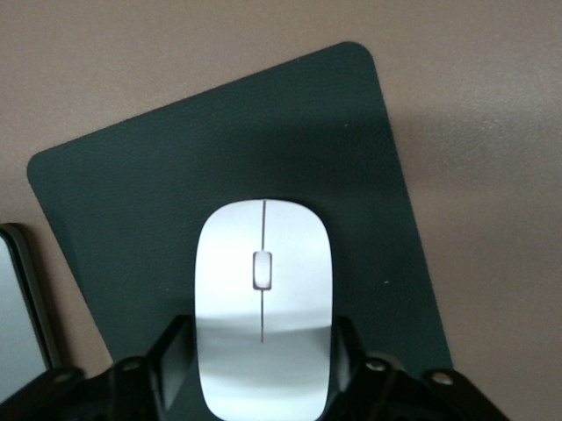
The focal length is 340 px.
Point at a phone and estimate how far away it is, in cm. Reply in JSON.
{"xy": [28, 346], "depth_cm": 16.0}
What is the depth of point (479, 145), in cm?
14.8
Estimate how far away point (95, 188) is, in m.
0.155
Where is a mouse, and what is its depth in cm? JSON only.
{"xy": [264, 252], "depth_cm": 13.6}
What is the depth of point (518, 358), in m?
0.167
